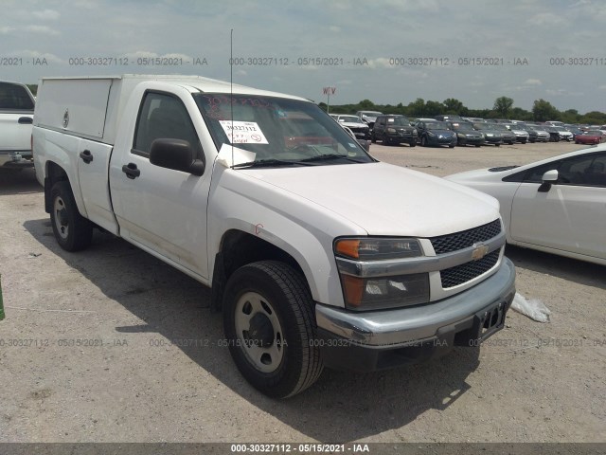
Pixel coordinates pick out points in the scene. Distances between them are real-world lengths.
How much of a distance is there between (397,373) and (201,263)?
1553mm

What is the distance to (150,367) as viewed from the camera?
334 cm

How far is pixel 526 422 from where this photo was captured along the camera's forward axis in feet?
9.61

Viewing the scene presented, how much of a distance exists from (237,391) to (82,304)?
74.6 inches

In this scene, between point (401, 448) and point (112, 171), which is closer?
point (401, 448)

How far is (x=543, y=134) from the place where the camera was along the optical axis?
3728 cm

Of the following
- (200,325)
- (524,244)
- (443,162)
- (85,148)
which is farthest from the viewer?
(443,162)

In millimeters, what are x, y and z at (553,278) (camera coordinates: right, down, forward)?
(2664, 539, 5293)

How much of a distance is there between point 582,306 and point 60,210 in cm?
548

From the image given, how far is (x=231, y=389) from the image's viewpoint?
3.13m

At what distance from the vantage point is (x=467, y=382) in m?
3.33

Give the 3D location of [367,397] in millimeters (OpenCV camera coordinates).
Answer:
(407, 1066, 3121)

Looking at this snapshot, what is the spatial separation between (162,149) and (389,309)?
1.79 meters

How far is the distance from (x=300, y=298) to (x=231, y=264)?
81cm

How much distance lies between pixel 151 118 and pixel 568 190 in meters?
4.36

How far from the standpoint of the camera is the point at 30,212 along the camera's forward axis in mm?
7418

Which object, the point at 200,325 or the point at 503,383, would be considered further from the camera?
the point at 200,325

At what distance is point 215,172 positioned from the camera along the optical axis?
3.32 m

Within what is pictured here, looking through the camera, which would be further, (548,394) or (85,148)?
(85,148)

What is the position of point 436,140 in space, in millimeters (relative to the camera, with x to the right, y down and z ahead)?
(7090, -4617, 26516)

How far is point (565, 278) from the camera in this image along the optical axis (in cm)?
530

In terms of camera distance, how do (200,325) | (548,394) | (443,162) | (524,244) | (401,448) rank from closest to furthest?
(401,448) → (548,394) → (200,325) → (524,244) → (443,162)

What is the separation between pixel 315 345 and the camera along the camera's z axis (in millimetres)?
2725
